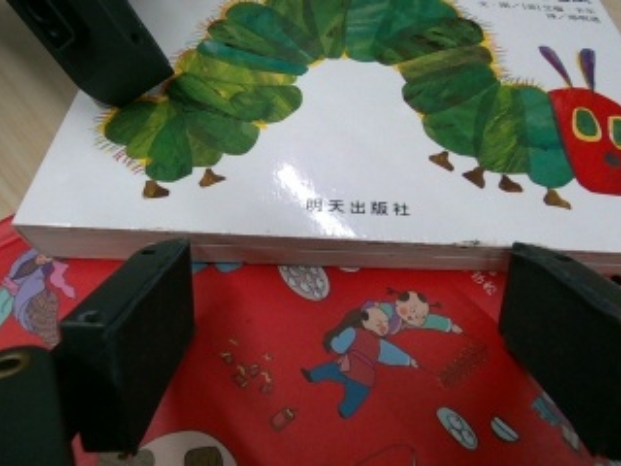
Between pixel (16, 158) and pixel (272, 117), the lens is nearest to pixel (272, 117).
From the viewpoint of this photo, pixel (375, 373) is 9.7 centimeters away.
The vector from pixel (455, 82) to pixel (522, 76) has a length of 2.0 centimeters.
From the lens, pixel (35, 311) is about 10.3 centimeters away.
